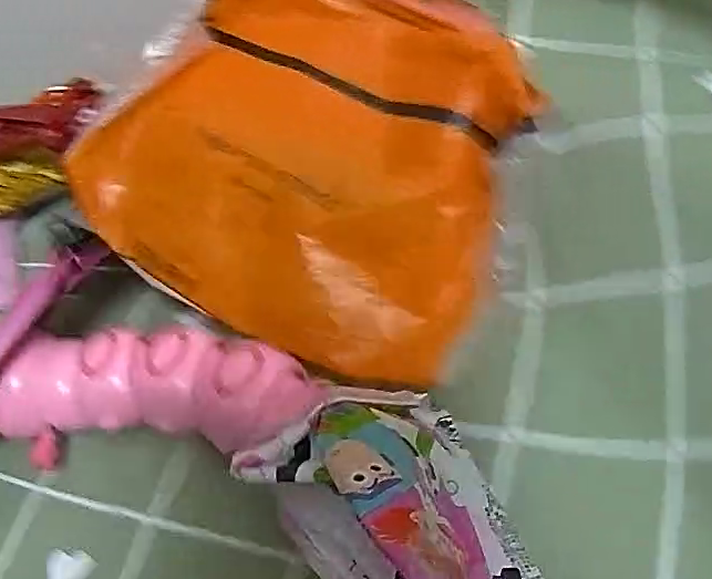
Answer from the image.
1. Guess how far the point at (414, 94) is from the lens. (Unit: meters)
0.188 meters
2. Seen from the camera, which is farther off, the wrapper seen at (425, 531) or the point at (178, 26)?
The point at (178, 26)
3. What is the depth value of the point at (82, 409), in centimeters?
20.1 centimeters
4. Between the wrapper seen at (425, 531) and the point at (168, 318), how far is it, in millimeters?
159 millimeters
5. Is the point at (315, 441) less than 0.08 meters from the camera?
Nope
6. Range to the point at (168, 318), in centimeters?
24.6 centimeters
